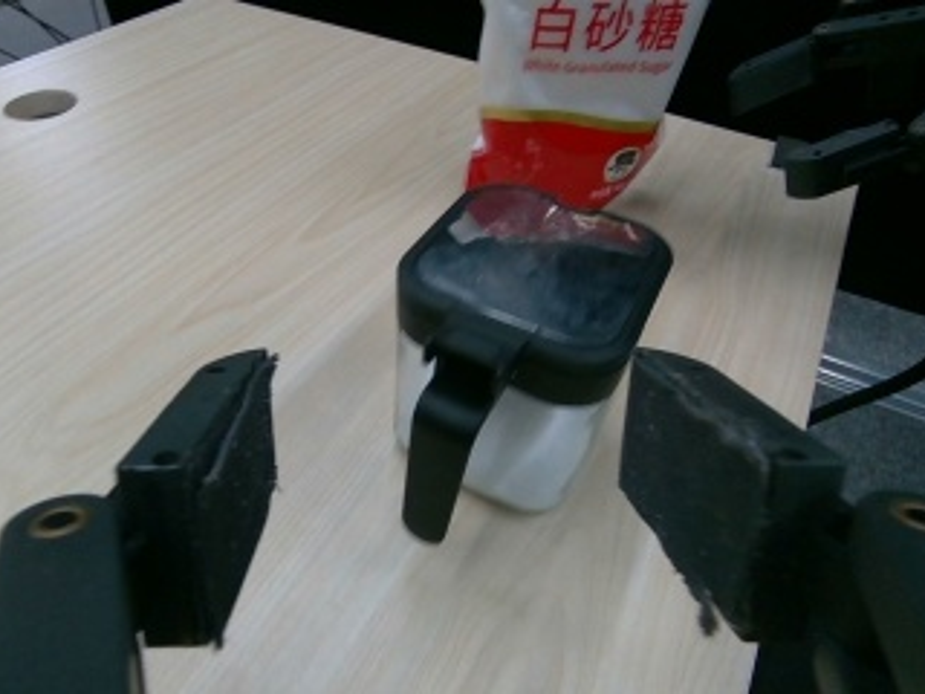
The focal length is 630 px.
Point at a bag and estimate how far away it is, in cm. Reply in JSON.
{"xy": [585, 73], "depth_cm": 29.9}
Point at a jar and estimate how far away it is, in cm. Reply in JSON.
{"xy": [533, 348], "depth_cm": 17.6}
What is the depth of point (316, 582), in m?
0.213
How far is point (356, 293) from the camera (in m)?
0.314
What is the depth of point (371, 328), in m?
0.298
